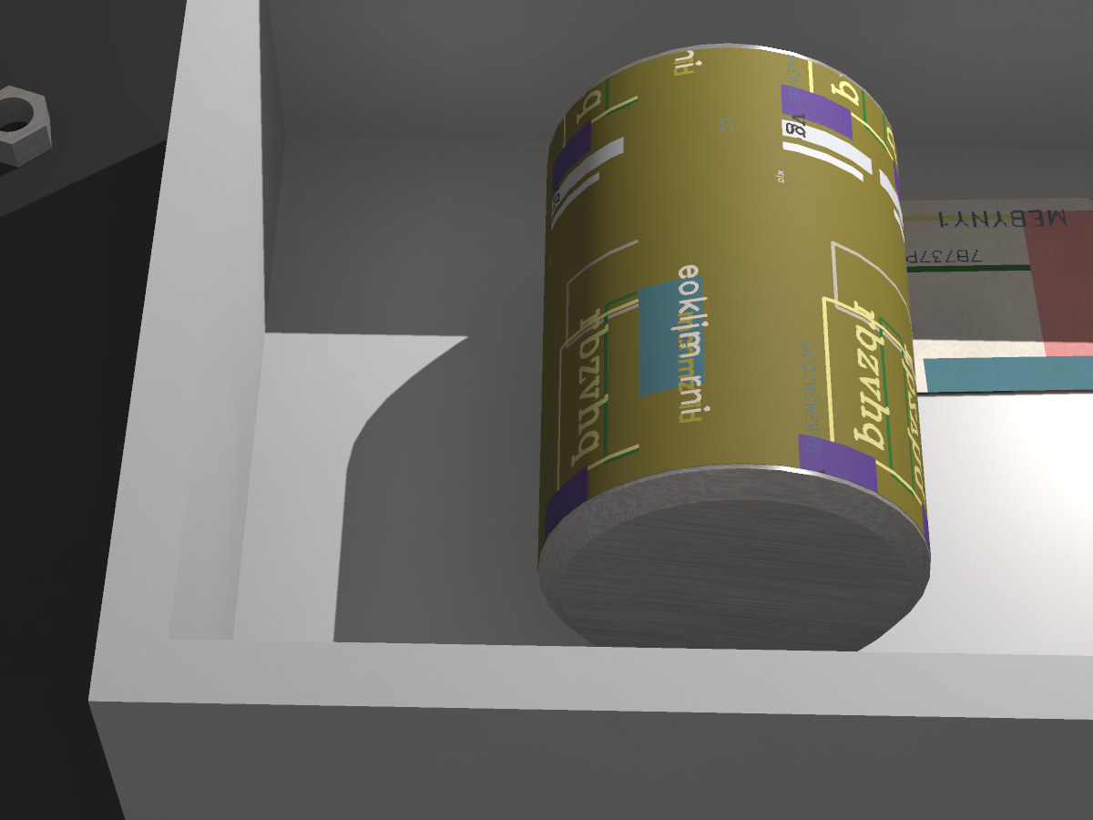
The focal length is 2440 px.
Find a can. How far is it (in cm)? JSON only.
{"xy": [729, 361], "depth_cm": 44.5}
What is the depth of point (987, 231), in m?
0.56
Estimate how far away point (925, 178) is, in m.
0.57
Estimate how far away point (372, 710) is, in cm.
40.7
